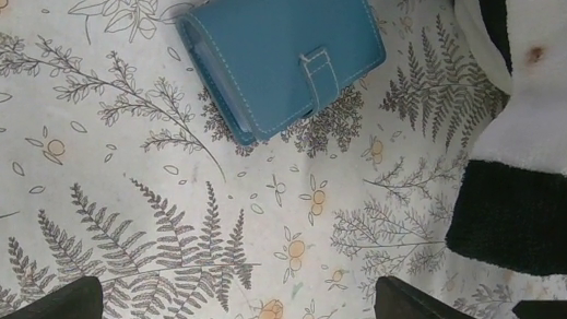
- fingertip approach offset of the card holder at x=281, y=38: 15 centimeters
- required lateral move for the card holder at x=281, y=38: right
